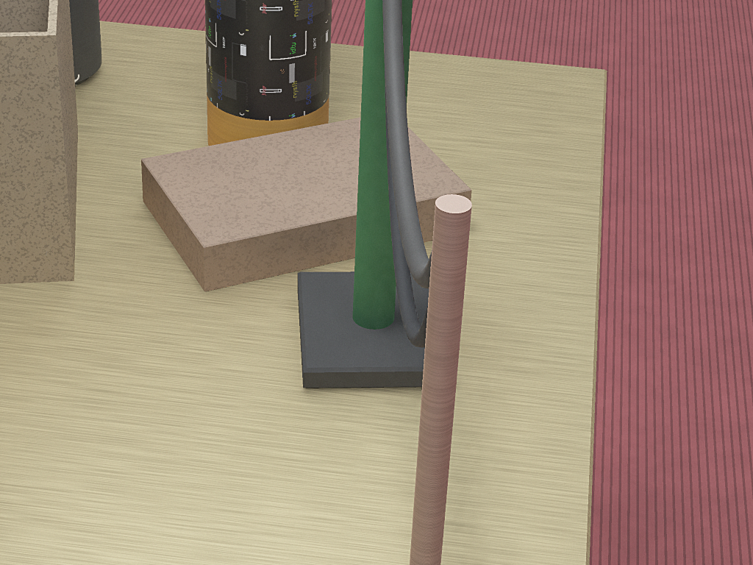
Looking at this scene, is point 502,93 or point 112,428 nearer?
point 112,428

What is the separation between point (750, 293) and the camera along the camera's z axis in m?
2.444

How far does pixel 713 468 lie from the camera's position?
2100 millimetres

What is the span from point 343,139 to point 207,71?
0.361 feet

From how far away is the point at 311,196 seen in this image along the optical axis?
1.060 metres

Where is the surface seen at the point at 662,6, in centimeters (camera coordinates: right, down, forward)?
(58.3, -56.2, 330.7)

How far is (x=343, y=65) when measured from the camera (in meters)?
1.298

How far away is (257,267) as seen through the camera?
103.2cm

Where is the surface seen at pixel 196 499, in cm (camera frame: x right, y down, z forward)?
(-9.5, 11.5, 86.3)

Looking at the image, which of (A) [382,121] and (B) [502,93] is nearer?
(A) [382,121]

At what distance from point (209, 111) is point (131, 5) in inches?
83.47

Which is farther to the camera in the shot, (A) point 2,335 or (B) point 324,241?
(B) point 324,241

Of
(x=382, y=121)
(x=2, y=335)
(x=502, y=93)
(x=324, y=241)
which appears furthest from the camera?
(x=502, y=93)

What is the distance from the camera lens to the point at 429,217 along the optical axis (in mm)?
1074

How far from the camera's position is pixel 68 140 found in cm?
103.7

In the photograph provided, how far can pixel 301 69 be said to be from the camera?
1.119m

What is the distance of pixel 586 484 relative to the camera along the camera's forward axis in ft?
2.908

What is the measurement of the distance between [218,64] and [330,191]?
0.134 metres

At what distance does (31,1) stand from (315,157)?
0.747 ft

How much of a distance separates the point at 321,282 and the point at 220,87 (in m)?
0.196

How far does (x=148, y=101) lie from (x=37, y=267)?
253mm

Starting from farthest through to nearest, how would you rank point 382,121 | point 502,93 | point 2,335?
1. point 502,93
2. point 2,335
3. point 382,121

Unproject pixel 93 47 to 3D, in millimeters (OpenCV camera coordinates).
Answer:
(-217, -180, 1244)
